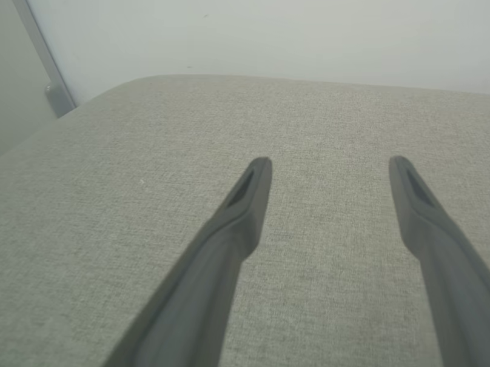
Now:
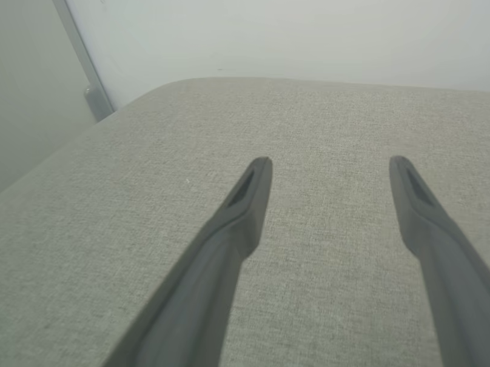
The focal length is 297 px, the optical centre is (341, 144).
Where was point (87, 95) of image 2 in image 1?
[47, 93]
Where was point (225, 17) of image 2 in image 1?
[193, 12]
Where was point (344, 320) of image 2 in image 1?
[296, 321]
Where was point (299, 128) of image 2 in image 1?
[263, 127]
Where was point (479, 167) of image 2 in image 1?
[440, 165]
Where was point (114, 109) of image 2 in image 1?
[75, 107]
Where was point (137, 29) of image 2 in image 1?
[100, 24]
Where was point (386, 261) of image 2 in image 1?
[342, 260]
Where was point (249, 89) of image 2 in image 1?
[215, 86]
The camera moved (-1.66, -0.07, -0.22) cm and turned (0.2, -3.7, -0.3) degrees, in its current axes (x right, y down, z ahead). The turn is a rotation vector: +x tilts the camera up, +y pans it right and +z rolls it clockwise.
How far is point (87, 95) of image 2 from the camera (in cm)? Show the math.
Match in image 1: (47, 93)
Lens distortion: too large to triangulate
Depth by eye: about 70.6 cm
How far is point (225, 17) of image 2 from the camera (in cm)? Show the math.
Match in image 1: (193, 12)
Lens distortion: small
Without the rotation = (193, 12) rotated by (-0.2, 3.7, 0.3) degrees = (217, 16)
Parallax in x = 217 - 225 = -8 px, too small to triangulate
Depth by eye: about 60.7 cm
